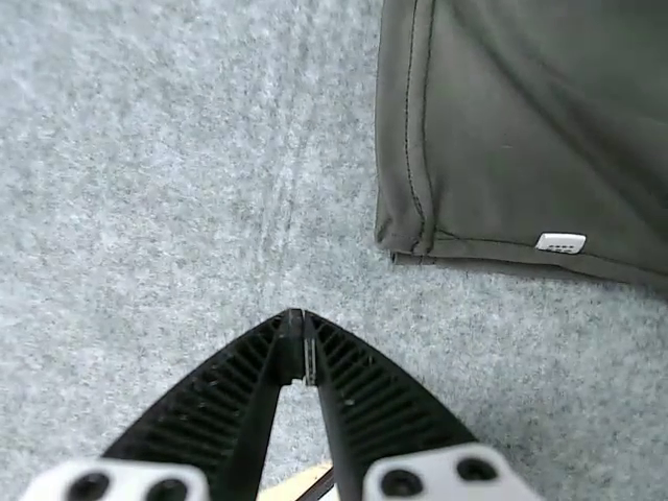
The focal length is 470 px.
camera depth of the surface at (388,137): 19 cm
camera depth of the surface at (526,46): 18 cm
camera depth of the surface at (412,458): 8 cm
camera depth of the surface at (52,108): 19 cm
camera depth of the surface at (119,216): 20 cm
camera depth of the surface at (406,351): 21 cm
